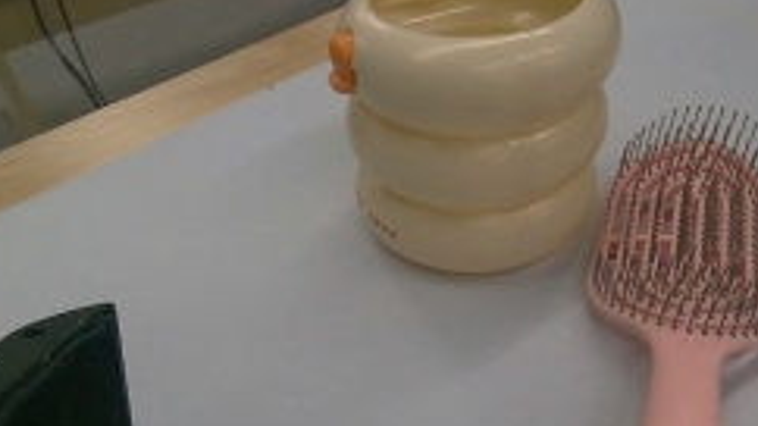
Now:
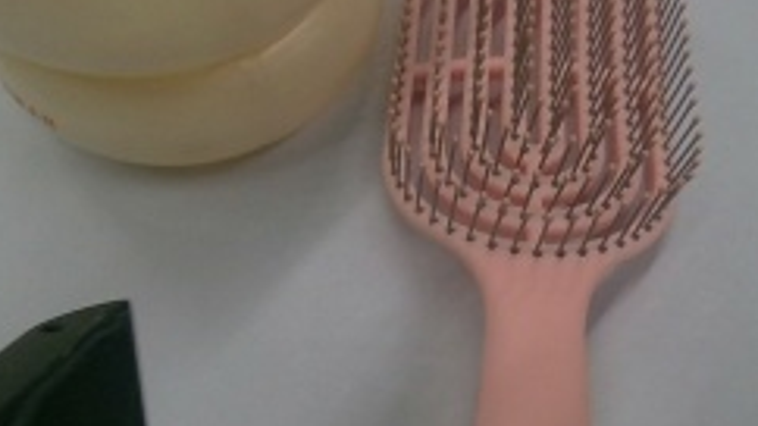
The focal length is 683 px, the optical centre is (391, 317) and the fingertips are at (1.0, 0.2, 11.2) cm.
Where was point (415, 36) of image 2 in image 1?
[612, 220]
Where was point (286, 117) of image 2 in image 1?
[534, 247]
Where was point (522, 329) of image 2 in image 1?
[675, 374]
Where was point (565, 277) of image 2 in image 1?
[707, 345]
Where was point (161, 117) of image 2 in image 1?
[462, 237]
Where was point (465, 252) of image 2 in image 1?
[640, 327]
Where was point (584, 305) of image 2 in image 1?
[718, 364]
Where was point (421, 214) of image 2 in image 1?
[613, 308]
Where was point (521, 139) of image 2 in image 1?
[680, 274]
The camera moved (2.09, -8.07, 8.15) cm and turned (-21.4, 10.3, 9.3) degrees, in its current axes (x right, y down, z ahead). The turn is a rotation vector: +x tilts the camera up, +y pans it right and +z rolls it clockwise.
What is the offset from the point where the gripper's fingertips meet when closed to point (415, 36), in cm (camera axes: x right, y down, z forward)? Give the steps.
In image 1: (612, 220)
Lens distortion: small
Without the rotation = (612, 220) rotated by (21.4, -10.3, -9.3) degrees = (461, -88)
Shift in y = -88 − 36 = -124 px
Pixels from centre = -88 − 317 = -405 px
Depth = (focal length × move down − pixels from centre × move ahead) ÷ shift = (683 × (-8.07) − (-405) × 8.15) ÷ (-124) = (-5511.81 − (-3300.75)) ÷ (-124) = -2211.06 ÷ (-124) = 17.8 cm
Right of the camera = (x − centre x) × depth ÷ focal length = (415 − 391) × 17.8 ÷ 683 = 0.6 cm
Down from the camera = (y − centre y) × depth ÷ focal length = (36 − 317) × 17.8 ÷ 683 = -7.3 cm
Offset = (right, down, depth) − fingertips = (0.6, -7.3, 17.8) − (1.0, 0.2, 11.2) = (-0.4, -7.5, 6.6) cm
Between the fingers? no
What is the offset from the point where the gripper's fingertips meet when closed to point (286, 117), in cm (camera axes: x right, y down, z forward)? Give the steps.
In image 1: (534, 247)
Lens distortion: small
Without the rotation = (534, 247) rotated by (21.4, -10.3, -9.3) degrees = (381, -45)
Shift in y = -45 − 117 = -162 px
Pixels from centre = -45 − 317 = -362 px
Depth = (focal length × move down − pixels from centre × move ahead) ÷ shift = (683 × (-8.07) − (-362) × 8.15) ÷ (-162) = (-5511.81 − (-2950.3)) ÷ (-162) = -2561.51 ÷ (-162) = 15.8 cm
Right of the camera = (x − centre x) × depth ÷ focal length = (286 − 391) × 15.8 ÷ 683 = -2.4 cm
Down from the camera = (y − centre y) × depth ÷ focal length = (117 − 317) × 15.8 ÷ 683 = -4.6 cm
Offset = (right, down, depth) − fingertips = (-2.4, -4.6, 15.8) − (1.0, 0.2, 11.2) = (-3.4, -4.8, 4.6) cm
Between the fingers? no
